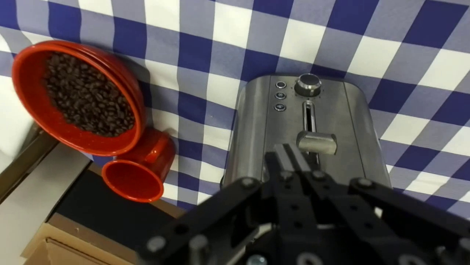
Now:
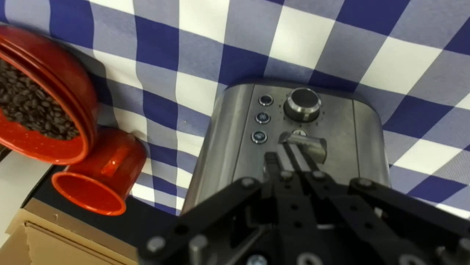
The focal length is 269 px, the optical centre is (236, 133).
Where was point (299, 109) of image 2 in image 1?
[306, 87]
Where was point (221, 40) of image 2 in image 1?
[244, 46]
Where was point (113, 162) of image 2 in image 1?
[154, 151]
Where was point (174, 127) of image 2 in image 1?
[203, 121]
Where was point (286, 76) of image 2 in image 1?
[292, 71]
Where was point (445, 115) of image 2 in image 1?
[412, 92]
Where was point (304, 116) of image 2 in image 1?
[311, 92]
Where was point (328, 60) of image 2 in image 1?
[323, 56]
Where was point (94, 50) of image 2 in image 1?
[146, 60]
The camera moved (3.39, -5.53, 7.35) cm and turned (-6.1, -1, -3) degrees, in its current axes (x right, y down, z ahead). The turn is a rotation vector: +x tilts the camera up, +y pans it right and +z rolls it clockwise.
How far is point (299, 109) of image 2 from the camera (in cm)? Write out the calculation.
Match in image 1: (306, 87)
Lens distortion: small
With the camera's turn undone = (306, 87) rotated by (6.1, 1, 3) degrees = (316, 61)
Shift in y = 61 - 109 = -48 px
Pixels from centre = 61 - 133 = -72 px
Depth = (focal length × move down - pixels from centre × move ahead) / shift = (269 × (-5.53) - (-72) × 7.35) / (-48) = (-1487.57 - (-529.2)) / (-48) = -958.37 / (-48) = 20.0 cm
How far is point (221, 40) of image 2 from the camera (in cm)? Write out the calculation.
Match in image 1: (244, 46)
Lens distortion: small
With the camera's turn undone = (244, 46) rotated by (6.1, 1, 3) degrees = (255, 14)
Shift in x = 255 - 221 = 34 px
Pixels from centre = 255 - 236 = 19 px
Depth = (focal length × move right - pixels from centre × move ahead) / shift = (269 × 3.39 - 19 × 7.35) / 34 = (911.91 - 139.65) / 34 = 772.26 / 34 = 22.7 cm
